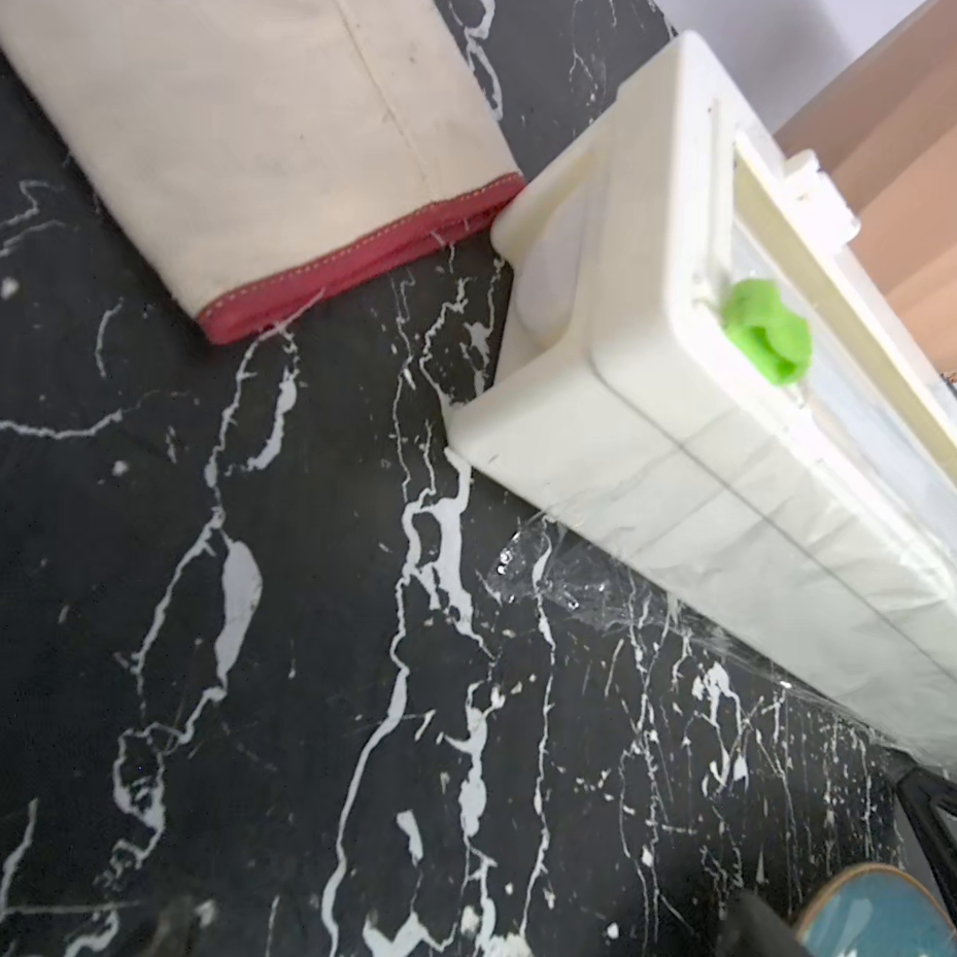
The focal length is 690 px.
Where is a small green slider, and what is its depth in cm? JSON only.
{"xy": [763, 328], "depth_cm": 13.8}
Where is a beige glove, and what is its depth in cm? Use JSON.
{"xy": [248, 78], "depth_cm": 16.4}
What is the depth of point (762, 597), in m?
0.222
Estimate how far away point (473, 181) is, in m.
0.207
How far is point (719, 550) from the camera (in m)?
0.201
